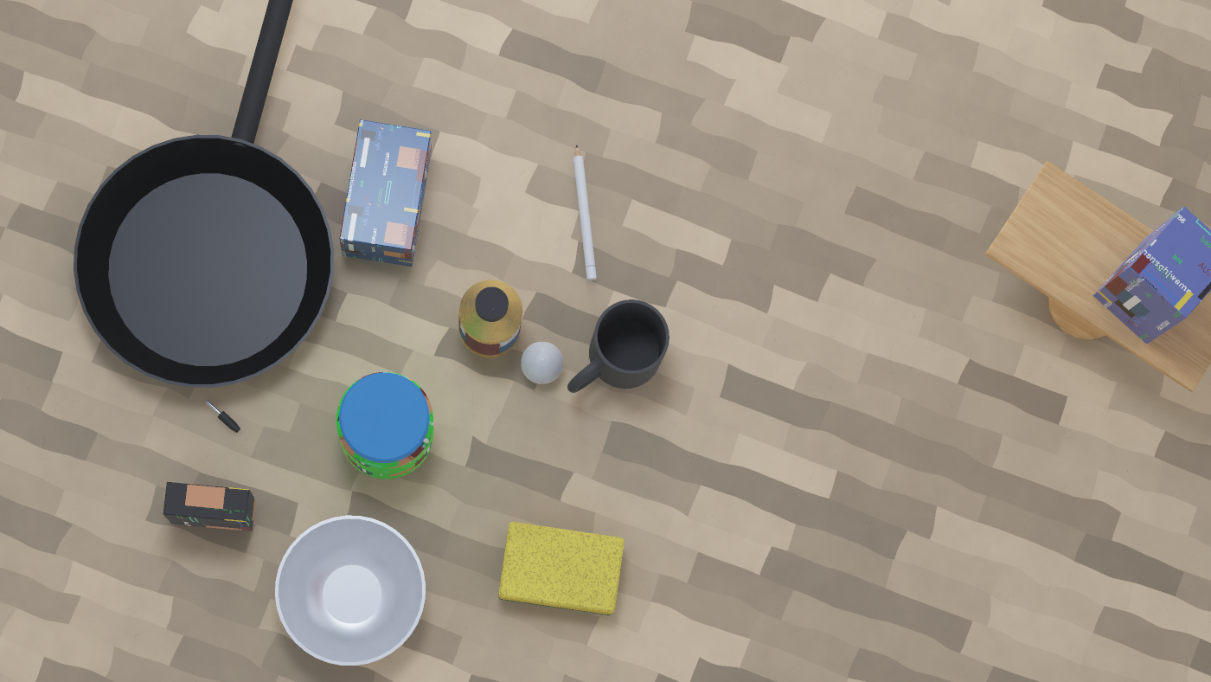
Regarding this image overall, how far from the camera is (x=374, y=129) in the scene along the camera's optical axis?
2.412 m

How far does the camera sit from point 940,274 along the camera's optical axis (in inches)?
98.33

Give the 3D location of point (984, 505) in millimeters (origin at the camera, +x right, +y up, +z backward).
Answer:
(359, -155, -2460)

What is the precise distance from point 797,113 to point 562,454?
40.4 cm

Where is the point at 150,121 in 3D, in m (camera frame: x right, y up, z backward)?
(-0.433, 0.209, -2.476)

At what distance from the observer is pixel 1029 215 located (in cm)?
237.9

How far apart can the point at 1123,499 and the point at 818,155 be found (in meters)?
0.439

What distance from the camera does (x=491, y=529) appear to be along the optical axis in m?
2.427

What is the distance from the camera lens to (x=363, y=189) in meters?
2.401

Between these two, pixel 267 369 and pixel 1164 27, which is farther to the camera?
pixel 1164 27

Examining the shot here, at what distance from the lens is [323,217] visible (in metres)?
2.424

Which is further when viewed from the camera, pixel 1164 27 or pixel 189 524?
pixel 1164 27

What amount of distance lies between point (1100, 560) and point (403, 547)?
0.658 m

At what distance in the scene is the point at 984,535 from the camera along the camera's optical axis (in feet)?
8.055

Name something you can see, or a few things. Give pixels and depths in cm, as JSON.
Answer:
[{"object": "sponge", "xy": [560, 568], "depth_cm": 239.1}, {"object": "pan", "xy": [207, 249], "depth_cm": 245.4}]

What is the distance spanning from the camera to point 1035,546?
2456mm

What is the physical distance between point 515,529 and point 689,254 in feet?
1.039
